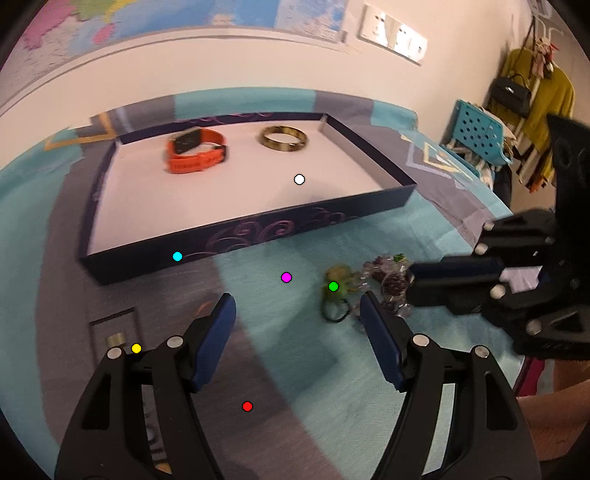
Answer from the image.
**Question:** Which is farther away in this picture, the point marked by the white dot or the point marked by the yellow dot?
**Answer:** It's the point marked by the white dot.

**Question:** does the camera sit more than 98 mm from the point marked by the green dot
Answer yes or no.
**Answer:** yes

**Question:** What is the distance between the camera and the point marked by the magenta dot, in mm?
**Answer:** 148 mm.

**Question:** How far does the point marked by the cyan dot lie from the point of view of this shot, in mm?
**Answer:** About 129 mm from the camera.

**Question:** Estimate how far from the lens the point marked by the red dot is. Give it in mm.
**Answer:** Depth: 91 mm.

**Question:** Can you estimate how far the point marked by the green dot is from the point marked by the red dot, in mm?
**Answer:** Around 88 mm, point to point.

